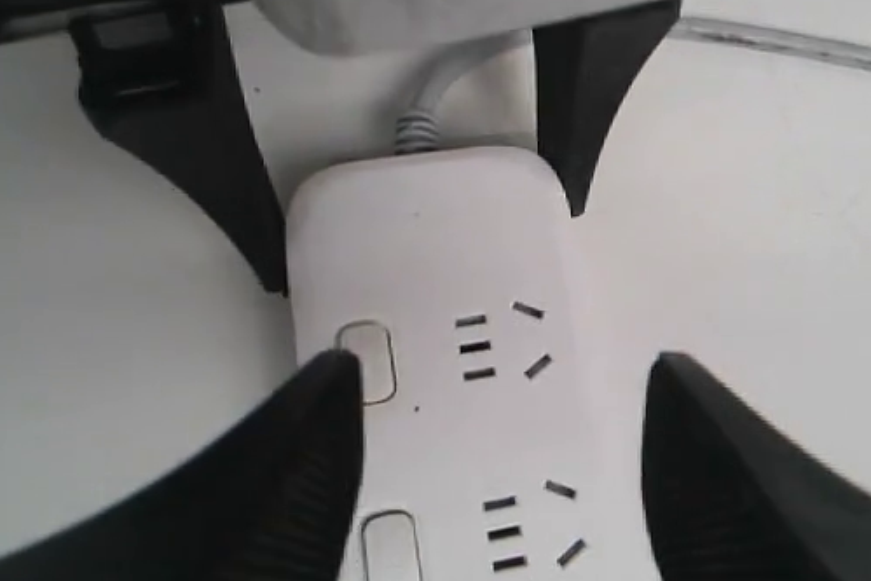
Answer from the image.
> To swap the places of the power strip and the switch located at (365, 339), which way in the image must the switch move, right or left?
right
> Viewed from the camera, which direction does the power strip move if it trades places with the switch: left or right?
left
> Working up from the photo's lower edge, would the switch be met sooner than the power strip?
no
